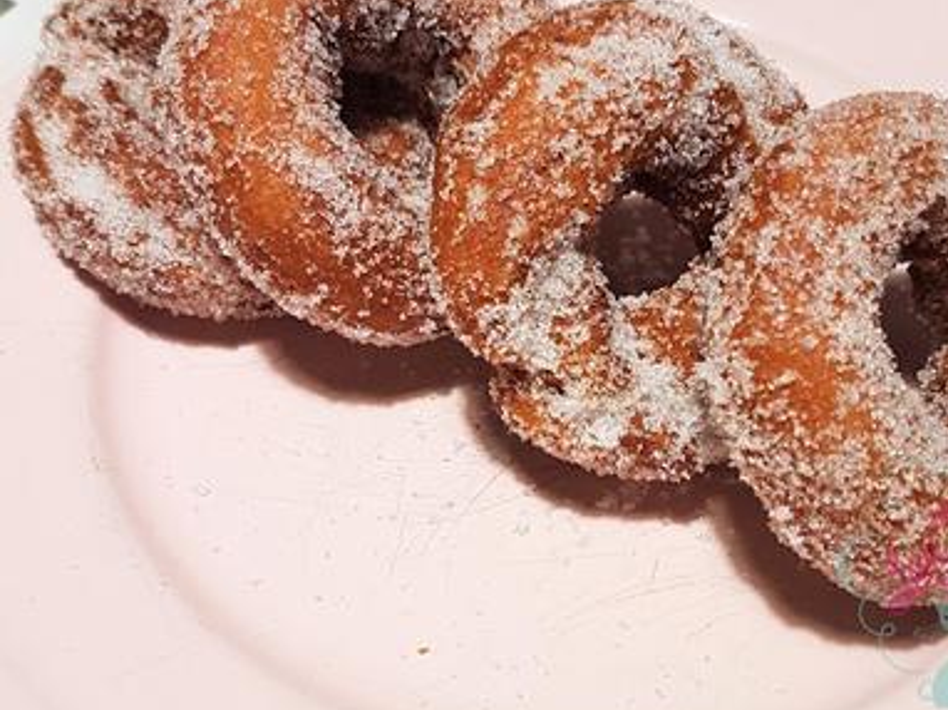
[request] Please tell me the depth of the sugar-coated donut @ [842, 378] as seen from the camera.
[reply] I'd say 13.5 inches.
